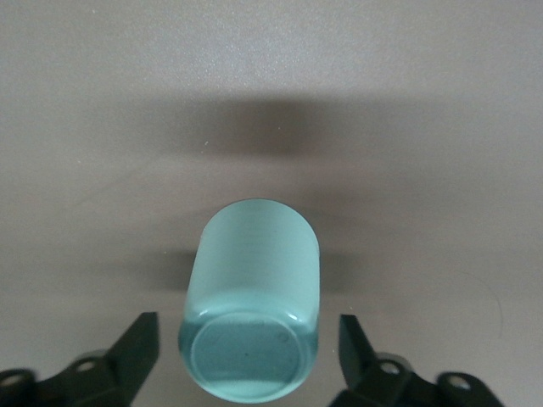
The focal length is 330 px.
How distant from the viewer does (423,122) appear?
0.177 meters

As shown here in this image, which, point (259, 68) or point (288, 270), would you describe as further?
point (259, 68)

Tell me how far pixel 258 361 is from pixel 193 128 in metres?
0.121

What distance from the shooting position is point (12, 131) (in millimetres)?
180

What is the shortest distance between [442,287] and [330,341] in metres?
0.083

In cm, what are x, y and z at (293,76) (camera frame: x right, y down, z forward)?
(1.0, -6.7, 17.0)

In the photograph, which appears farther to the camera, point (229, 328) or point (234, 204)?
point (234, 204)

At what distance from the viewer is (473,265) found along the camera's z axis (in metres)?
0.206

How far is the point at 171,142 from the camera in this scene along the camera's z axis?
182mm

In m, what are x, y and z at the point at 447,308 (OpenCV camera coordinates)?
(0.115, 0.069, 0.216)

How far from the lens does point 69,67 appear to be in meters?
0.169

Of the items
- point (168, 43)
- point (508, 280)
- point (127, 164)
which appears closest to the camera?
point (168, 43)

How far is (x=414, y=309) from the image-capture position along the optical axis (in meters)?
0.217

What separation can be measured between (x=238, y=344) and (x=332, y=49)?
145 millimetres

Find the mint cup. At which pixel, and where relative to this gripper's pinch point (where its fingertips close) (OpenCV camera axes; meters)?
(251, 297), offset (0.002, -0.024, -0.038)

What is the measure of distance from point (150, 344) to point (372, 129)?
153 mm

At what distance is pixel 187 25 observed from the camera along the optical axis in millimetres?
162

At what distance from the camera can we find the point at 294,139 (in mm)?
181
